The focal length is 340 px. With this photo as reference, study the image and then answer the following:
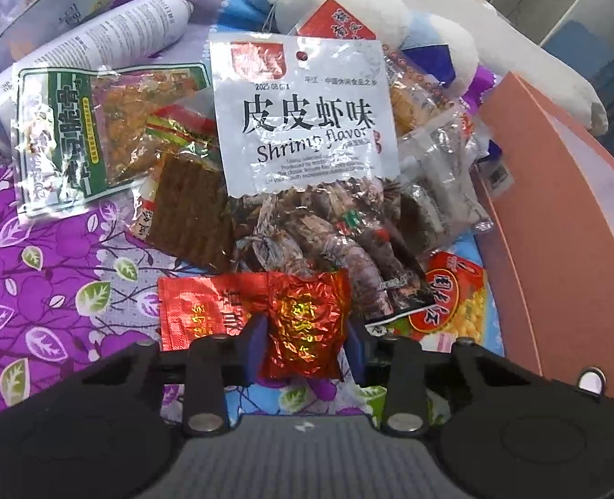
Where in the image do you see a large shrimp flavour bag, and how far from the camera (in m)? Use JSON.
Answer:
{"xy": [302, 117], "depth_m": 0.189}

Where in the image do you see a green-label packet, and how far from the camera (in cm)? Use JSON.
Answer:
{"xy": [66, 139], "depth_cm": 15.9}

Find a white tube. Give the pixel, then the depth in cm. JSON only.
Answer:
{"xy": [102, 40], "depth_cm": 17.9}

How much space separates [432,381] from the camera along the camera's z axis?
0.10 m

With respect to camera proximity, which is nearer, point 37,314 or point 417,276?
point 37,314

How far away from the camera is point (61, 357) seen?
120 mm

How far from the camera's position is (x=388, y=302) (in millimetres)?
203

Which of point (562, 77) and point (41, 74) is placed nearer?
point (41, 74)

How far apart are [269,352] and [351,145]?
0.13 m

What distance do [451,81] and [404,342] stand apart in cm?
29.1

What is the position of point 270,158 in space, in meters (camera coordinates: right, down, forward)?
(-0.020, -0.048, 0.176)

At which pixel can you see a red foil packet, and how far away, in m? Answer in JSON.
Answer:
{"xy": [216, 307], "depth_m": 0.144}

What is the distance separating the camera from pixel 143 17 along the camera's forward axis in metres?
0.20

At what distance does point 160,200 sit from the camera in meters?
0.17

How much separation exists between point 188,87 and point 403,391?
0.736 ft

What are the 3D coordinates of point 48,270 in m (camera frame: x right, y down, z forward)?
(-0.131, 0.011, 0.135)

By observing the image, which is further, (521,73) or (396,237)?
(521,73)

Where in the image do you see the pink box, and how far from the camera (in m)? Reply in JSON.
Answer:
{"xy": [578, 252], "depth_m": 0.178}

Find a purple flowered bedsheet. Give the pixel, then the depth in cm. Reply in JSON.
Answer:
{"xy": [35, 275], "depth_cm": 13.0}

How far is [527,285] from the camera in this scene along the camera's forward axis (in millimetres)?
219

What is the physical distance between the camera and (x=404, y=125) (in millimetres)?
228

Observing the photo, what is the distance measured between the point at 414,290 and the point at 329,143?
10.6cm

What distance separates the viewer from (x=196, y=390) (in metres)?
0.07
